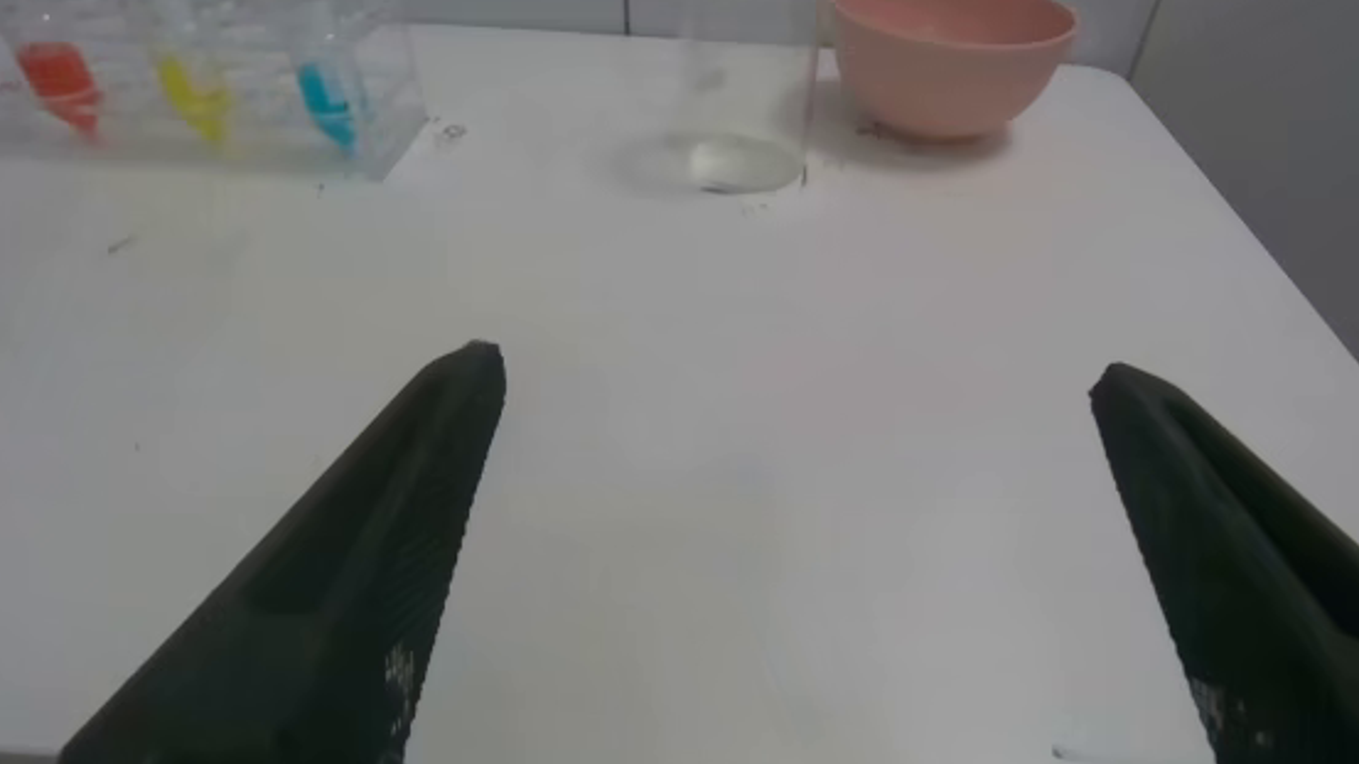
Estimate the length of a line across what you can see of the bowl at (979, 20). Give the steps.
True size ≈ 12.8 cm
Edges: (839, 55), (1065, 55)
Size in pixels = 1065 - 839 = 226 px
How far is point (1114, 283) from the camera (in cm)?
40.0
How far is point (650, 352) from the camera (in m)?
0.343
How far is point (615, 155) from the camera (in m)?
0.476
